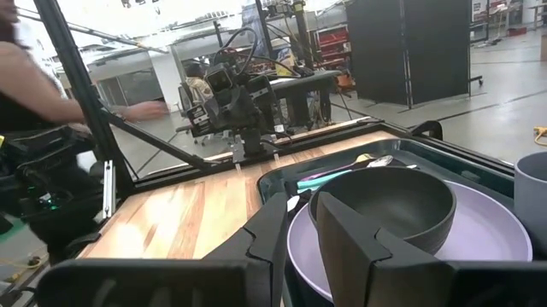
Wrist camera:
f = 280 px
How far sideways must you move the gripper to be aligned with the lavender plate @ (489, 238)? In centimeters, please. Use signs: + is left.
-22.5
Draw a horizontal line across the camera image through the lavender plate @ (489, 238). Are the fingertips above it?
yes
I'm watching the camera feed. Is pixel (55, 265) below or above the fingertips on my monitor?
below
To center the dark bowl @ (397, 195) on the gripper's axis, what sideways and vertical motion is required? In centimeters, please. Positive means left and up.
[-14.4, -11.5]
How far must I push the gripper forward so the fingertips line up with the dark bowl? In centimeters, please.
21.3
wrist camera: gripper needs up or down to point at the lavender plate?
down
